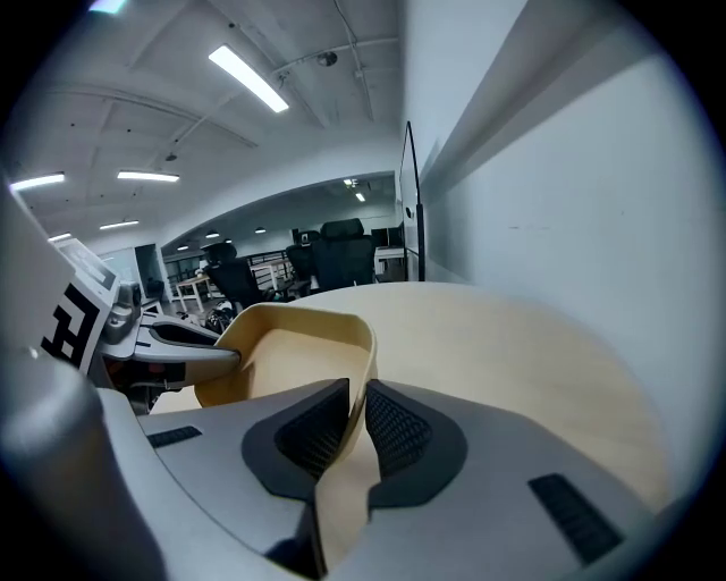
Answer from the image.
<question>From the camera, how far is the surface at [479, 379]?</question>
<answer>0.23 m</answer>
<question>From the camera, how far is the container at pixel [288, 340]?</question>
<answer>0.17 m</answer>
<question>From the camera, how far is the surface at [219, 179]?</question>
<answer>2.75 m</answer>
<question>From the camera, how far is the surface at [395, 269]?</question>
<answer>3.51 m</answer>
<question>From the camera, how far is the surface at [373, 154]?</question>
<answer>2.45 m</answer>
